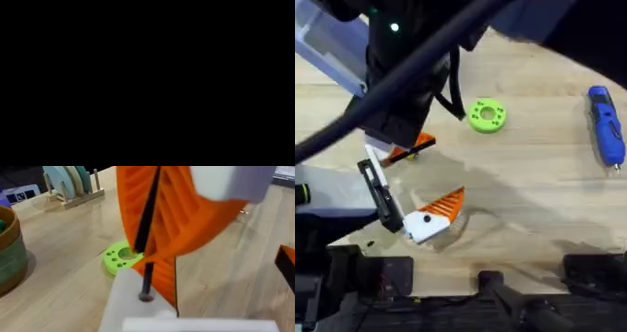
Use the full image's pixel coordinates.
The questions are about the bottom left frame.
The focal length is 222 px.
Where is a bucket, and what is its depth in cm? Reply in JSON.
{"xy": [3, 259], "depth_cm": 31.8}
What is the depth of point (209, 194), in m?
0.09
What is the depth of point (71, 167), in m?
0.54
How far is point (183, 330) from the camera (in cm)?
9.0
